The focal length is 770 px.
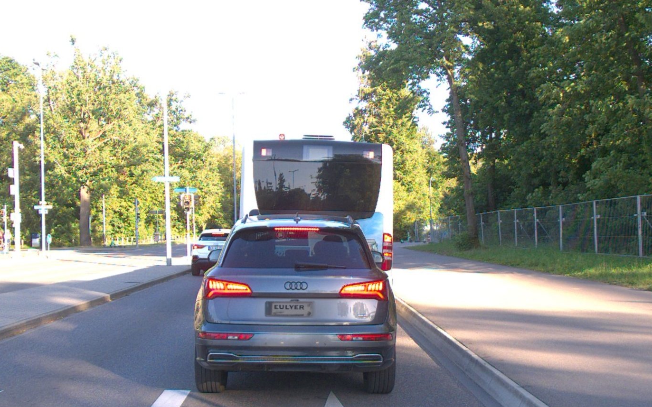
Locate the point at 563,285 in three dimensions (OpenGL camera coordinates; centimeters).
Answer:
(524, -173, -1691)

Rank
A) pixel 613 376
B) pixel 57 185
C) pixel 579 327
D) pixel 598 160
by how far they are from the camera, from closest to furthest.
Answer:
pixel 613 376 < pixel 579 327 < pixel 598 160 < pixel 57 185

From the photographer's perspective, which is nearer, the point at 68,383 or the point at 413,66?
the point at 68,383

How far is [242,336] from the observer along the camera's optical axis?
6445 millimetres

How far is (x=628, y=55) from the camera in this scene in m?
30.7

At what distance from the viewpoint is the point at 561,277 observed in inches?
759

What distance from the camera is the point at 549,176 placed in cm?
3819

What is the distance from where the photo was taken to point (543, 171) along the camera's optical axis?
125ft

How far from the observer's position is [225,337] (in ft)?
21.3

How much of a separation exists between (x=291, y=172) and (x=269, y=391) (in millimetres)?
6201

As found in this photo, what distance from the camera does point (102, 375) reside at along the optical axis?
799 centimetres

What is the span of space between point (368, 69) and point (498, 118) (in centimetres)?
765

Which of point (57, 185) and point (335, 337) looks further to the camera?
point (57, 185)

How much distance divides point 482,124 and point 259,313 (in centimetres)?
4013

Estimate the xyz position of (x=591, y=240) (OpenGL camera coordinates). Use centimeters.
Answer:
(1022, -138, -2956)

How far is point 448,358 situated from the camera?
30.3 ft

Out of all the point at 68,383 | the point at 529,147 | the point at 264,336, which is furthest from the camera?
the point at 529,147

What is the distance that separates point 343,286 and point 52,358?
14.1ft

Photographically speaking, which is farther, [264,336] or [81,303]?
[81,303]

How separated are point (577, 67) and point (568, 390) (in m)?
31.1

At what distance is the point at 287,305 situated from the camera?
652 centimetres

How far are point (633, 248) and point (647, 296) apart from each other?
12360mm

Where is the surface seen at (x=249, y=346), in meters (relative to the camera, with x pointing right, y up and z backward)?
(-0.65, -1.14, -6.42)
